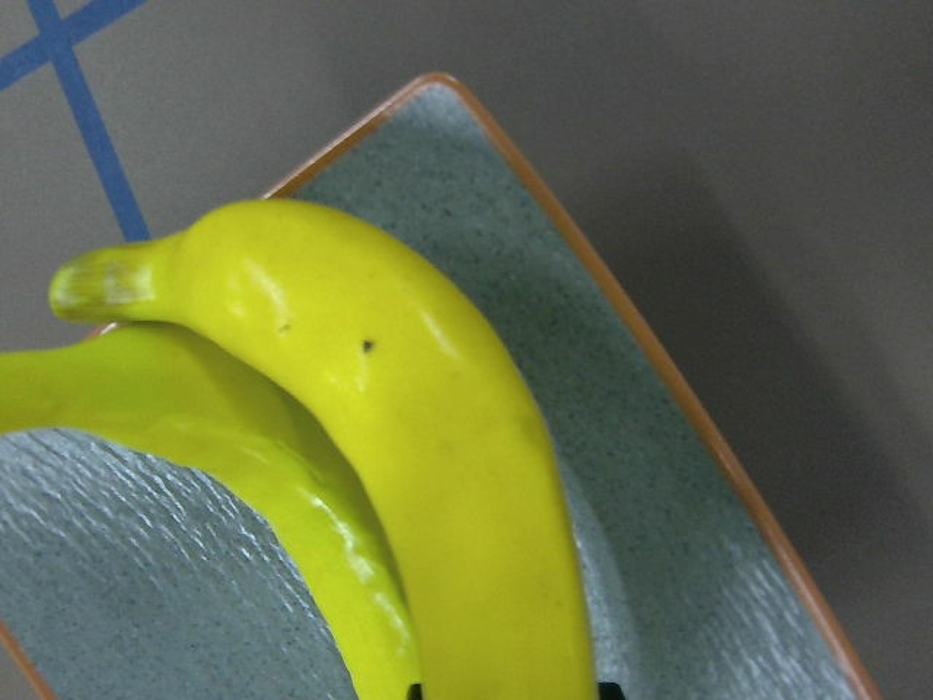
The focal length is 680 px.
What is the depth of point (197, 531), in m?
0.192
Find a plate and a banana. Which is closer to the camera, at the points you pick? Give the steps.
Plate: at (137, 594), depth: about 20.0 cm
Banana: at (299, 288), depth: about 12.7 cm
Compare the depths: 12.7 < 20.0
Closer to the camera: banana
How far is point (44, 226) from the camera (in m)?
0.253
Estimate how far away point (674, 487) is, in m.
0.159
